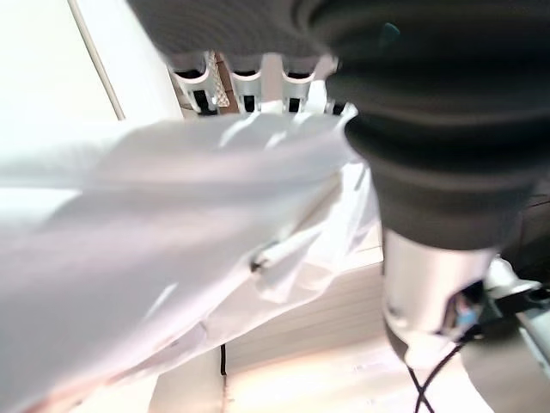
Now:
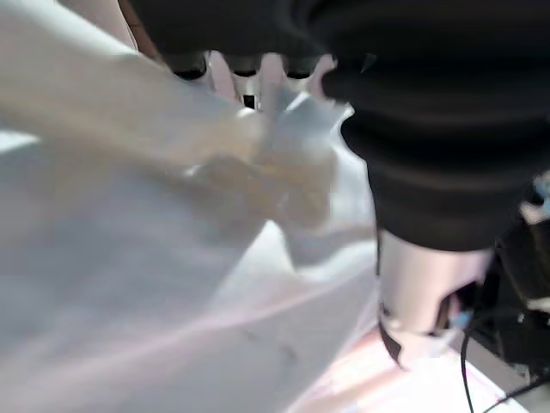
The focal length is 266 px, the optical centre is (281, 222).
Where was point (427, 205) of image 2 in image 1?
on the gripper
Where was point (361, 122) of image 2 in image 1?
on the gripper
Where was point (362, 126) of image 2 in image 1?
on the gripper
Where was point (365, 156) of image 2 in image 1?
on the gripper
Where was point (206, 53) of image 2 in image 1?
on the gripper
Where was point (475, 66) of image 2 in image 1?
on the gripper
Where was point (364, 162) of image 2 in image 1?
on the gripper
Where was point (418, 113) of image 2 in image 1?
on the gripper
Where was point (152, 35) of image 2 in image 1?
on the gripper
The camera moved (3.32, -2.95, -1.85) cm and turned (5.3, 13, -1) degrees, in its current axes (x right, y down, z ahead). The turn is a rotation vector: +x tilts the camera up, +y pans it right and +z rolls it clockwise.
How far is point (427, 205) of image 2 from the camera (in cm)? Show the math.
In image 1: it moves with the camera, so can't triangulate
Depth by eye ~ 7.0 cm
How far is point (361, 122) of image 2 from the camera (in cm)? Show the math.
In image 1: it moves with the camera, so can't triangulate
Depth by eye ~ 7.1 cm
